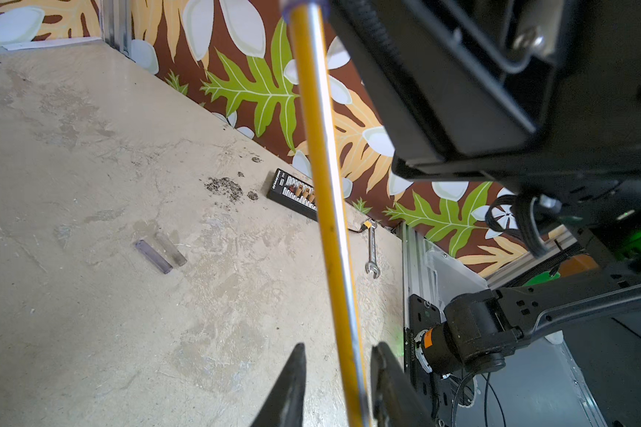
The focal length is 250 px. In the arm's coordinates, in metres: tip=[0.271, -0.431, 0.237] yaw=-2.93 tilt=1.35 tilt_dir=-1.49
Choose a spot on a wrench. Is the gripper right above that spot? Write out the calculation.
Wrench: at (370, 267)
Spot straight below the gripper: below the image
Offset right in the image ~ 0.188 m
Offset up in the image ~ 0.261 m
Image right, in the arm's axes = (cos(yaw), sin(yaw)) = (cos(-2.93), sin(-2.93)) = (-0.978, -0.210)
Image up, in the arm's axes = (-sin(yaw), cos(yaw)) = (0.210, -0.978)
Move = offset right * image right + offset up * image up = 0.188 * (-0.978, -0.210) + 0.261 * (0.210, -0.978) = (-0.129, -0.295) m
New position = tip + move = (0.271, -0.431) + (-0.129, -0.295) = (0.142, -0.726) m
Length of the move = sqrt((-0.129)**2 + (-0.295)**2) = 0.322 m
Lined up (within 0.02 m)? 0.322 >= 0.02, so no
